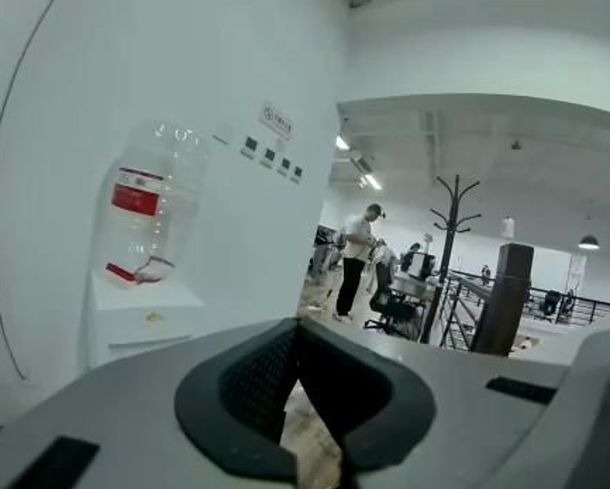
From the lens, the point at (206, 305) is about 0.93 meters away.
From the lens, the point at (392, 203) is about 5.28 meters away.
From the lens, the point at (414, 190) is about 5.12 meters away.
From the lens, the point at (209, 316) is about 0.95 meters away.
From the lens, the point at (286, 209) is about 1.25 meters away.
